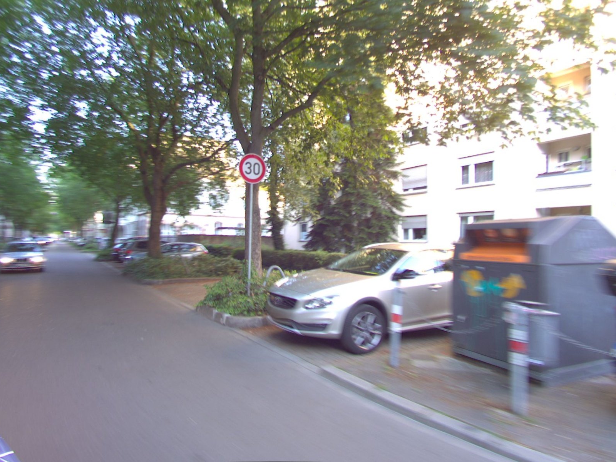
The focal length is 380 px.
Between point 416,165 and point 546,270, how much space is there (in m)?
19.3

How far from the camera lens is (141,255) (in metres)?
18.8

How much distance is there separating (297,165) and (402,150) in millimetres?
3288

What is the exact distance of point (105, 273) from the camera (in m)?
18.8

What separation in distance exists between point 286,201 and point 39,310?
8577mm

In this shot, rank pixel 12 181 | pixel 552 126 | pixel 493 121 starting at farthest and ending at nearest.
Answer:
pixel 12 181, pixel 552 126, pixel 493 121

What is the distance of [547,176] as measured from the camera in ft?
55.7

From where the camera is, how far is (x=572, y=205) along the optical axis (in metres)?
16.2

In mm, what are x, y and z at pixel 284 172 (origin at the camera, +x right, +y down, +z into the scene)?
(-705, -1653, 11152)

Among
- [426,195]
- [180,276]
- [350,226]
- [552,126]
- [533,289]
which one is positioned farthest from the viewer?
[426,195]

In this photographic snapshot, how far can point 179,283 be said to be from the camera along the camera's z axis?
1349 cm

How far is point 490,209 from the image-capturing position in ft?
62.1

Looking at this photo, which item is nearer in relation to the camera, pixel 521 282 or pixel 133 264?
pixel 521 282

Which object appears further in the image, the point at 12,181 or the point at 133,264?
the point at 12,181

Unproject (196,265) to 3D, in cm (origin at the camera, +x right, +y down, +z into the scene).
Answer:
(-511, 151, 1728)

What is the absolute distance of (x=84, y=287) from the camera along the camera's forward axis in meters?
12.4

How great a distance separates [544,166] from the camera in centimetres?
1768

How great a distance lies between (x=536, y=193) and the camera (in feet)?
56.8

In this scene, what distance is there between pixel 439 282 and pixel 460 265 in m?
1.15

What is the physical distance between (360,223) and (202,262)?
8222 millimetres

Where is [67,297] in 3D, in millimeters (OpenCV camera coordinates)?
(-6517, 1742, 9959)

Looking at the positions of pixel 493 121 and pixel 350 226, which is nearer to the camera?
pixel 493 121

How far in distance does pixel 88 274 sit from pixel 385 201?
15203mm
